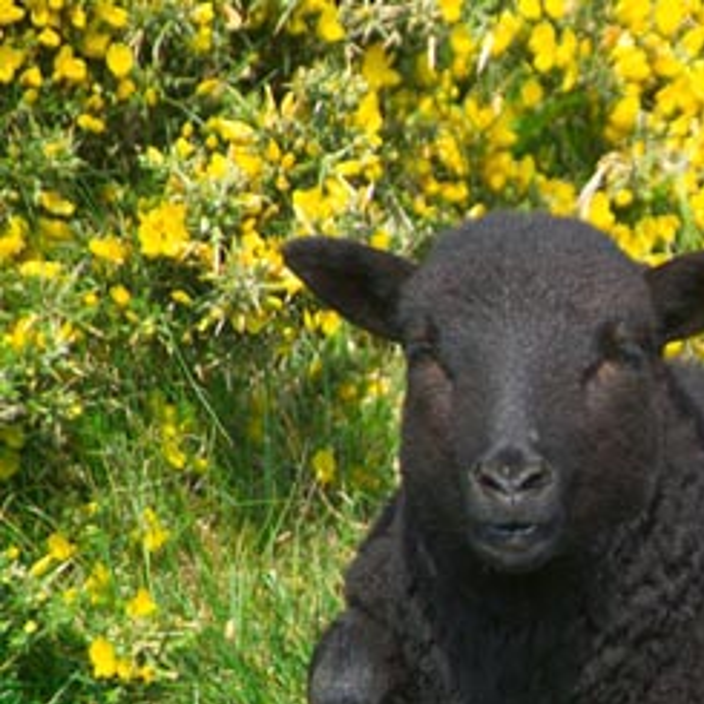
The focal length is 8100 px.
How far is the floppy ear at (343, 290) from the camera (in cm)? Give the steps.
Edge pixels: (280, 253), (402, 292)
Physical span ≈ 6.9 cm
Span in the image = √((402 - 280)² + (292 - 253)²) = 128 px
Depth = focal length · physical span / span in the image = 8100 · 6.9 / 128 = 436.6 cm
